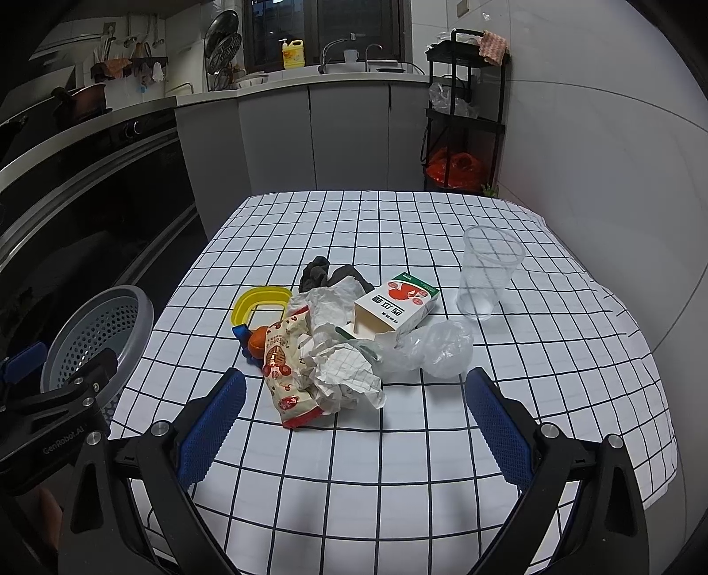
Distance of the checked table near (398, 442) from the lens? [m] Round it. I'd estimate 0.20 m.
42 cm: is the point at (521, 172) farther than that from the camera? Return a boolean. true
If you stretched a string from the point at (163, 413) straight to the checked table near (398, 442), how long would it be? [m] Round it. Looks like 0.24 m.
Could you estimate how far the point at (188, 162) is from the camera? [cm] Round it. The depth is 73 cm.
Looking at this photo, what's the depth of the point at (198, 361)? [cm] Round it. Roughly 27 cm from the viewpoint.
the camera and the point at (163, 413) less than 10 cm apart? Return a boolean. false
